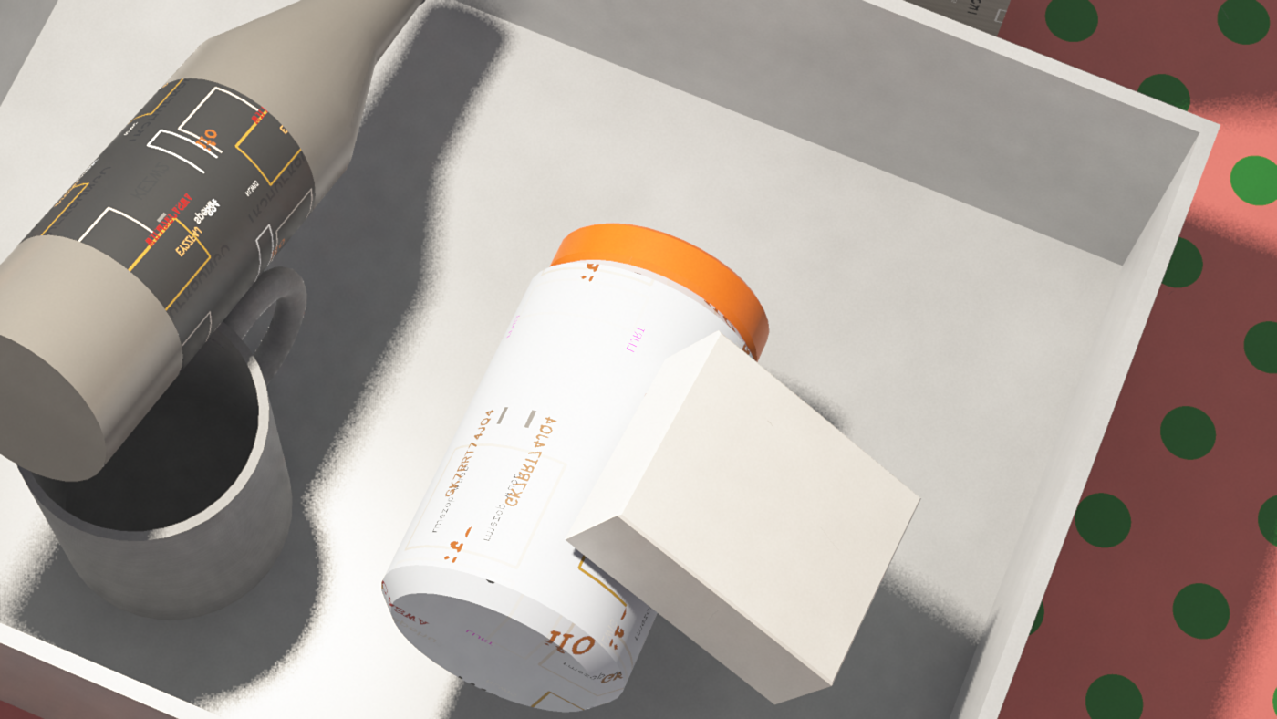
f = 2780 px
Query: How much extra distance from the camera does pixel 399,373 have compared with the jar located at 543,464?
A. 5 in
B. 8 in
C. 11 in
D. 17 in
Result: A. 5 in
Query: What's the depth of the mug located at 191,477 in this frame?
A. 73 in
B. 37 in
Result: B. 37 in
Query: Let me know the depth of the box located at 745,520.
A. 32 in
B. 46 in
Result: A. 32 in
